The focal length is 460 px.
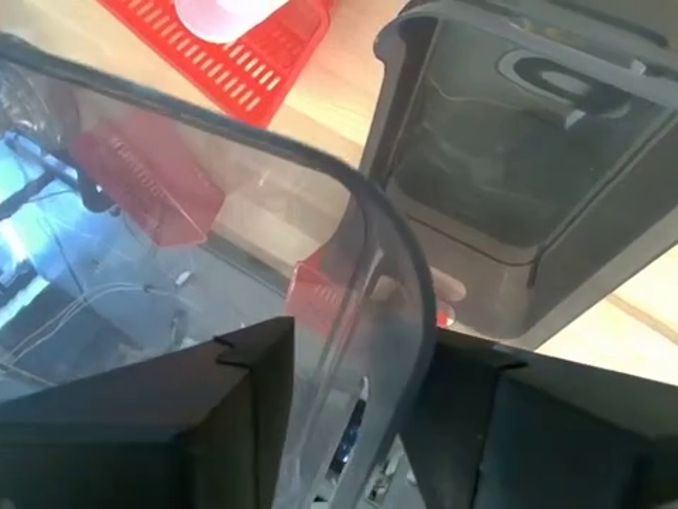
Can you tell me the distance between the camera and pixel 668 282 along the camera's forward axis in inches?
12.18

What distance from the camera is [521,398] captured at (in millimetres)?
59

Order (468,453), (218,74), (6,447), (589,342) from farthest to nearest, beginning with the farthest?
(589,342), (218,74), (468,453), (6,447)

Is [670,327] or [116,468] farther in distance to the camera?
[670,327]

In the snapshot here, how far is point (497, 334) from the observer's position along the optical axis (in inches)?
11.82

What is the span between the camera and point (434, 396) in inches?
3.18

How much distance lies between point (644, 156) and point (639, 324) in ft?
0.502

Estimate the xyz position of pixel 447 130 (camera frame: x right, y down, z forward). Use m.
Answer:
(0.068, -0.079, 0.301)

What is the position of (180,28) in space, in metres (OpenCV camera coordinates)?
(-0.111, -0.157, 0.309)

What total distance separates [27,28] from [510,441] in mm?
590

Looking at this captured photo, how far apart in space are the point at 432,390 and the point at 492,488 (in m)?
0.019

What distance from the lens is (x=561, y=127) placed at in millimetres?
270

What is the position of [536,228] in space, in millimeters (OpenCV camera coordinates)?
(131, -17, 319)

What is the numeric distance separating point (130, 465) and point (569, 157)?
11.64 inches

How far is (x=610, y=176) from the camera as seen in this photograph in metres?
0.267

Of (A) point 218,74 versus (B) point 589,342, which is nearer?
(A) point 218,74

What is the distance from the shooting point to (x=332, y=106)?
34.3cm

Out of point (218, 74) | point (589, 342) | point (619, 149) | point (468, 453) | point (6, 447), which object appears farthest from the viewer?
point (589, 342)

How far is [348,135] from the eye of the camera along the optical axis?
355mm

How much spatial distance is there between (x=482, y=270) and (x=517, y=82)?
4.90 inches

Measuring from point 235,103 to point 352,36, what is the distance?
0.088 meters

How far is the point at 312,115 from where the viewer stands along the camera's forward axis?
35.8cm

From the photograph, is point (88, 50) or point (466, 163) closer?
point (466, 163)
